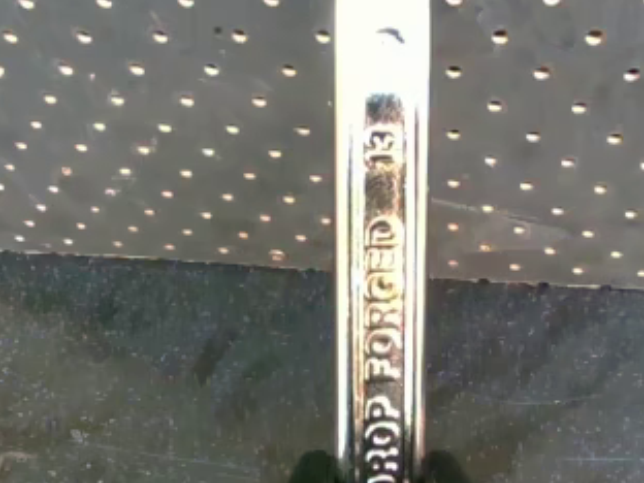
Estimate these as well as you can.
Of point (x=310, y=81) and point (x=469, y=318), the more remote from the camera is point (x=469, y=318).
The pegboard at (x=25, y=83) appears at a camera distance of 244 millimetres.
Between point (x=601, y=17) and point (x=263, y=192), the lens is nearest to point (x=601, y=17).
